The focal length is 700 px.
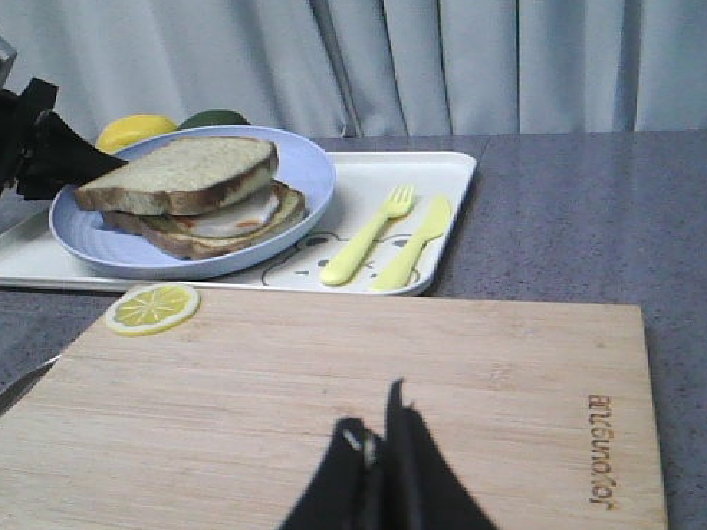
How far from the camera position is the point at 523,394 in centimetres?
33.1

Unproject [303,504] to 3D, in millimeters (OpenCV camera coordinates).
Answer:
(-6, 29, 86)

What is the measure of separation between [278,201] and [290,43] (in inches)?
10.94

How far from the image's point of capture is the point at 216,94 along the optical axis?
0.793 m

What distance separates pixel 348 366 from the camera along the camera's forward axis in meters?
0.371

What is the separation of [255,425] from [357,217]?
10.56 inches

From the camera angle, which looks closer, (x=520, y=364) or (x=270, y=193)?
(x=520, y=364)

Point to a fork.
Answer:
[370,234]

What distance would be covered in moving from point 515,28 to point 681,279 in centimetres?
32.5

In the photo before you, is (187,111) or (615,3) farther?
(187,111)

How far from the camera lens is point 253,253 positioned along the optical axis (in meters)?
0.485

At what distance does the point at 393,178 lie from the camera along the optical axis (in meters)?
0.640

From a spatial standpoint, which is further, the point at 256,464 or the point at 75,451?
the point at 75,451

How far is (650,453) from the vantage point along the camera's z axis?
0.288m

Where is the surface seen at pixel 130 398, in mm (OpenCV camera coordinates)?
(-117, 70, 374)

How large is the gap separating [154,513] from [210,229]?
244 mm

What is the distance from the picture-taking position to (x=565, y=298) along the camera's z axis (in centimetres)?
43.4

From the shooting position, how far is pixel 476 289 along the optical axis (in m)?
0.458
